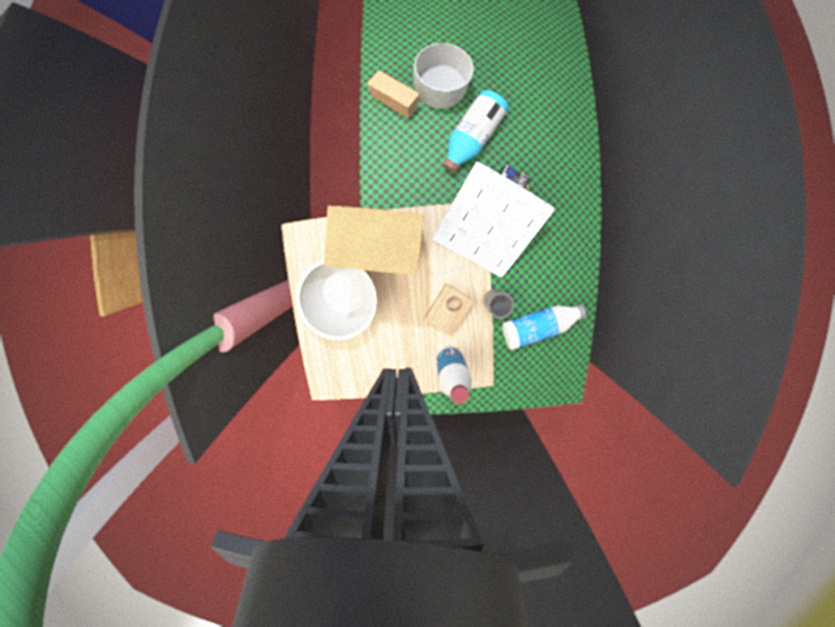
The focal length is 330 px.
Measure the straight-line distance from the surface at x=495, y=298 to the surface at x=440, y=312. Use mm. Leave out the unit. 117
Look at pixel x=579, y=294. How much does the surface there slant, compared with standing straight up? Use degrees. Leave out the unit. 90
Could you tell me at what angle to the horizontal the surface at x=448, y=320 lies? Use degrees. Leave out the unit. 0
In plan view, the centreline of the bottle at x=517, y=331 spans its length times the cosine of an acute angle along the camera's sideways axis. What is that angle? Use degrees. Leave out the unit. 17
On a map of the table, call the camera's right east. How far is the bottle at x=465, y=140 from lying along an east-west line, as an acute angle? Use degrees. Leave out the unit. 58
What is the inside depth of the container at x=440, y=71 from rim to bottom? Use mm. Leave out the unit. 86
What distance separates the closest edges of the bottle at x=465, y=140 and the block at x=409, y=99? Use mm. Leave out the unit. 89
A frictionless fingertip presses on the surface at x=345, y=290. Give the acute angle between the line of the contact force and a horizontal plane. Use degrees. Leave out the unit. 90
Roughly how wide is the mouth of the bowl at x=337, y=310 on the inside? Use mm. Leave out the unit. 139
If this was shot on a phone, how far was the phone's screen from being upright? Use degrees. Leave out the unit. 76
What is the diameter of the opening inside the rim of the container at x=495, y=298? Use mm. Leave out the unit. 44
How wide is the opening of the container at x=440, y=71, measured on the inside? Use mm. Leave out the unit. 100
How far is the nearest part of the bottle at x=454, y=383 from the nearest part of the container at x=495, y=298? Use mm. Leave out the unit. 98
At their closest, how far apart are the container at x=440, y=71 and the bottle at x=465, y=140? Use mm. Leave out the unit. 26
